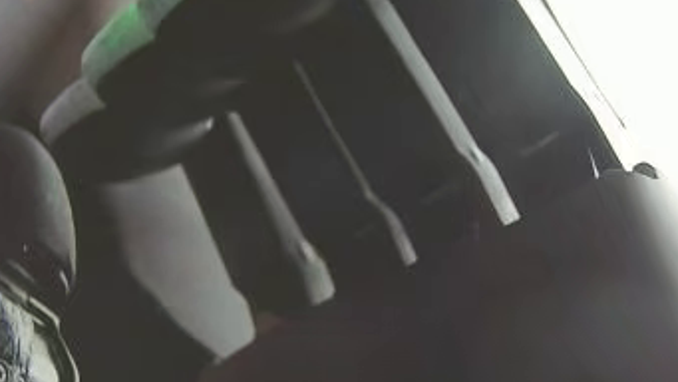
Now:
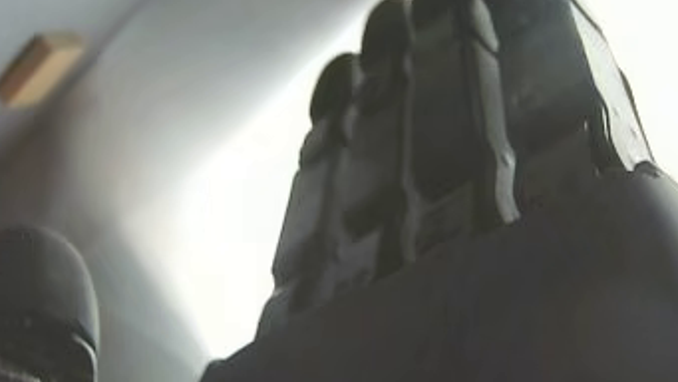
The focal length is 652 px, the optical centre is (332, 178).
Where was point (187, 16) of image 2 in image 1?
out of view
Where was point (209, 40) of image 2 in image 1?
out of view
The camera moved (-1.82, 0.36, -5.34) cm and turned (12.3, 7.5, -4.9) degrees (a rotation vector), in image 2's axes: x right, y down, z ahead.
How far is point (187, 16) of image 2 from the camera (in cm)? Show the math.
In image 1: out of view, so can't triangulate
Depth ≈ 54.2 cm
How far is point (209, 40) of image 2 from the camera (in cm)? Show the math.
In image 1: out of view, so can't triangulate
Depth ≈ 54.6 cm
